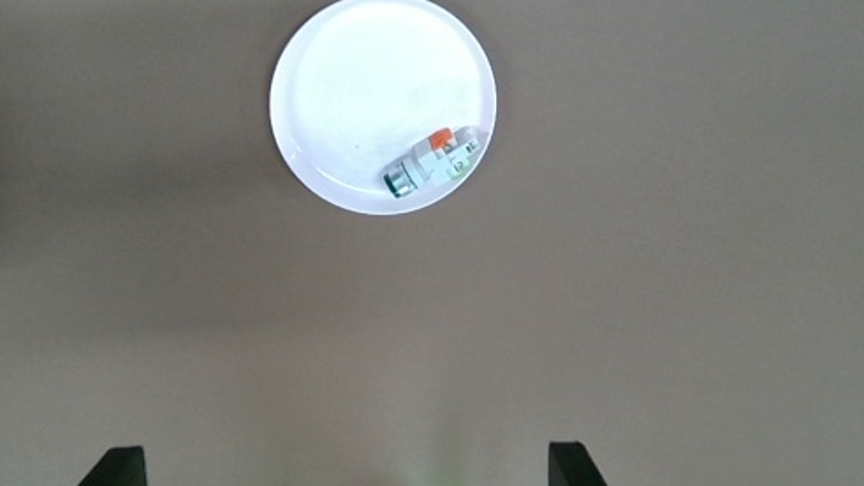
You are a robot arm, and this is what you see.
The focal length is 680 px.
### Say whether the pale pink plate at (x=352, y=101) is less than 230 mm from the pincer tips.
No

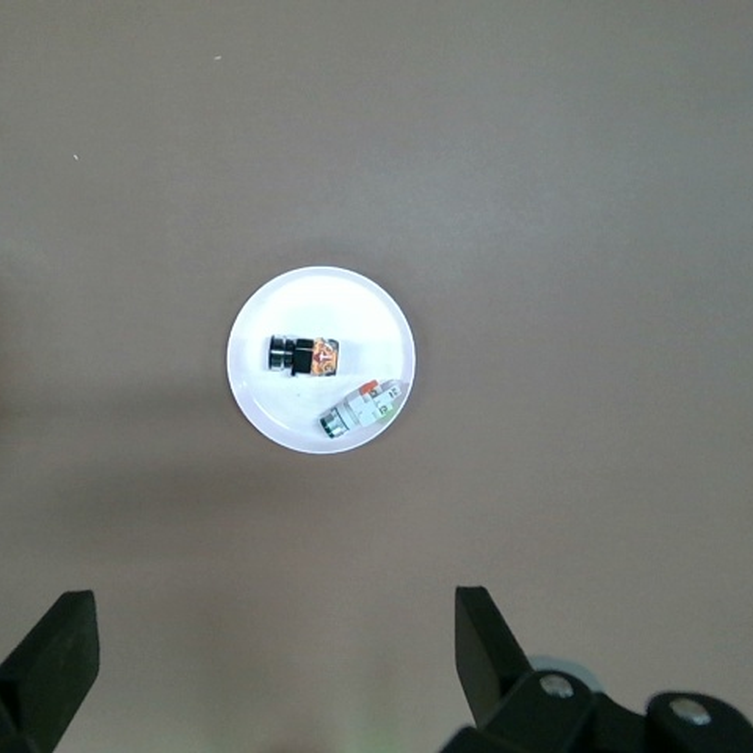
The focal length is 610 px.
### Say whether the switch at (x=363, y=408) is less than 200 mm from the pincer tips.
No

